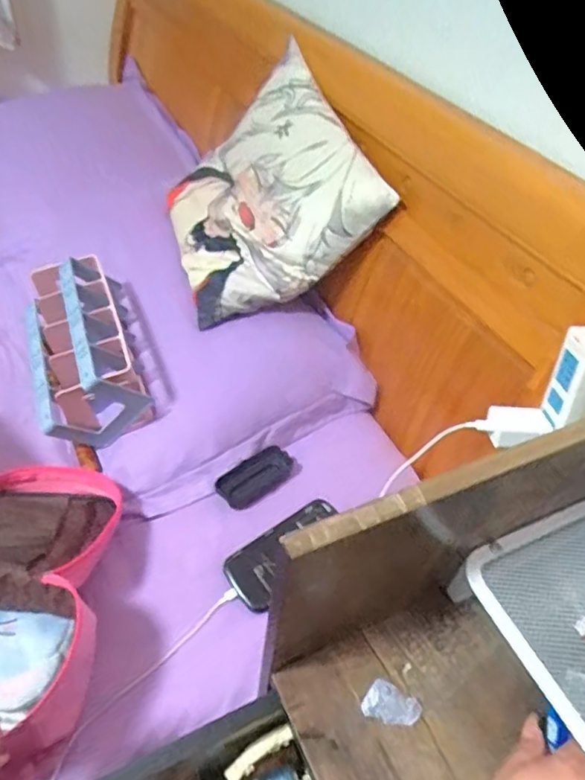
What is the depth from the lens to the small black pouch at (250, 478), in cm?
81.3
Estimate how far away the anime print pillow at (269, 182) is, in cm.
90.9
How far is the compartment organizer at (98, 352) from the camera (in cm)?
85.5
